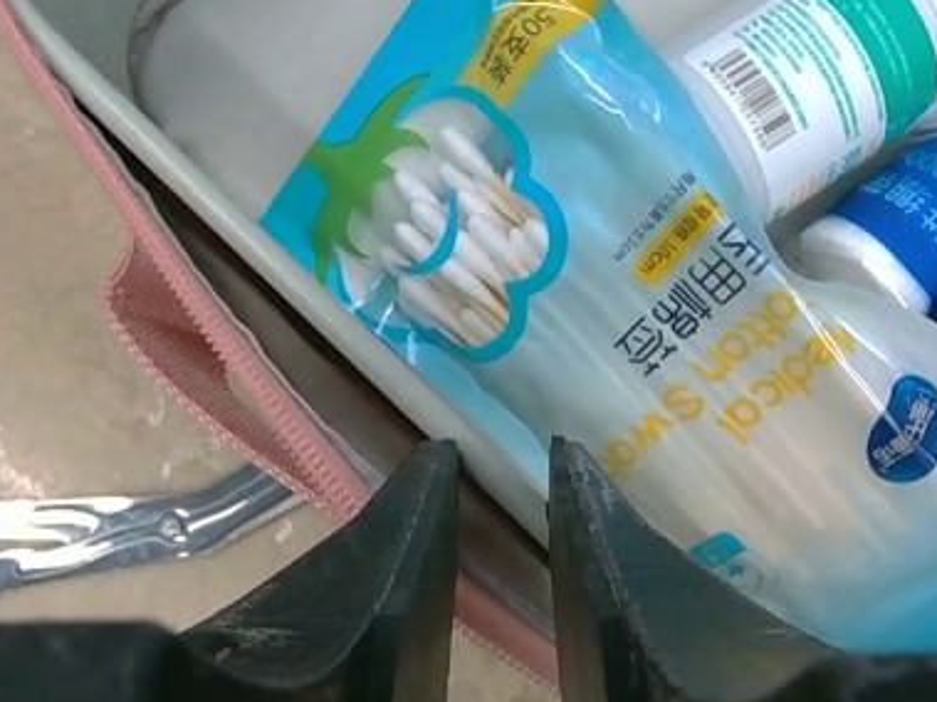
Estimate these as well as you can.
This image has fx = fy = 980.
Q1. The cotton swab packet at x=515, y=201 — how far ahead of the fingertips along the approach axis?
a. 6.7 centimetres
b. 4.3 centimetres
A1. a. 6.7 centimetres

